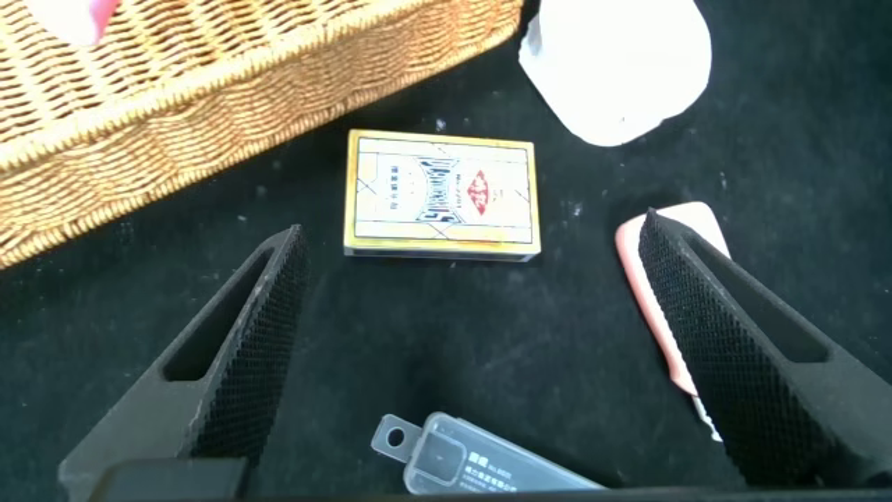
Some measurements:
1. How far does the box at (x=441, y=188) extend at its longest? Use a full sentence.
The span of the box at (x=441, y=188) along its longest direction is 9.4 centimetres.
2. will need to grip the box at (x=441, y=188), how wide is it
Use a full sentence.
Edge to edge, the box at (x=441, y=188) spans 6.2 centimetres.
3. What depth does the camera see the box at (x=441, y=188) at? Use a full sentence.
The depth of the box at (x=441, y=188) is 22.4 centimetres.
